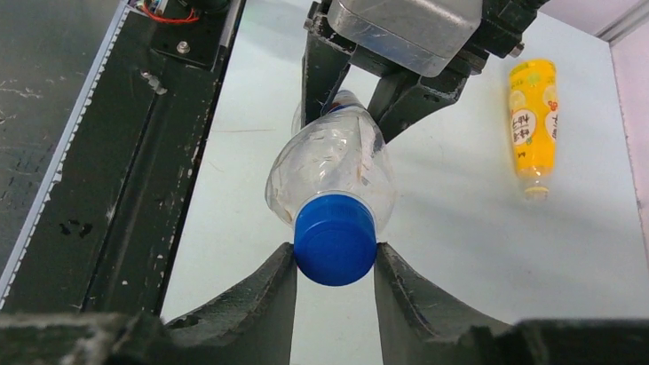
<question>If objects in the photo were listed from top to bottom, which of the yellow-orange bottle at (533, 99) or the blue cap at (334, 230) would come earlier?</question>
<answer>the yellow-orange bottle</answer>
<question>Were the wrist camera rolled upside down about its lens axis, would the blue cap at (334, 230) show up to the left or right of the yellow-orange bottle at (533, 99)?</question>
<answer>right</answer>
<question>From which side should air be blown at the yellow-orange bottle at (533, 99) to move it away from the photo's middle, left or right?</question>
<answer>left</answer>
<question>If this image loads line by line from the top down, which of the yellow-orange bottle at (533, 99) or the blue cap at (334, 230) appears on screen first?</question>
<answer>the yellow-orange bottle</answer>
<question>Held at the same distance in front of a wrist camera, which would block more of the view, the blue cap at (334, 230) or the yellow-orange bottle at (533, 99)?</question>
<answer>the yellow-orange bottle</answer>
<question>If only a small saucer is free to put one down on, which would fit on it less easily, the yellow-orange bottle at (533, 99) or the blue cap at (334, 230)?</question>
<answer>the yellow-orange bottle</answer>
